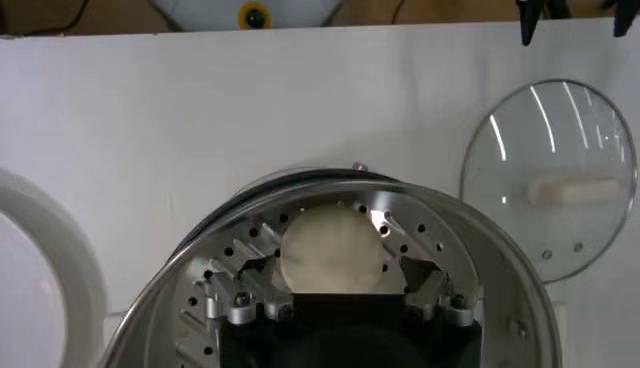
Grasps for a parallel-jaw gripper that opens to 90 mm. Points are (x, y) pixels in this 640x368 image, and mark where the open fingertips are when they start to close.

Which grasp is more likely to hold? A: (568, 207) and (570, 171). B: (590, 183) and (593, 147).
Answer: A

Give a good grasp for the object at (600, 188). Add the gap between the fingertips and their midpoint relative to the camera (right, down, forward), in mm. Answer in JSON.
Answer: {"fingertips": [[566, 207], [567, 171]], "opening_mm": 47, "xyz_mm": [317, 6, 423]}

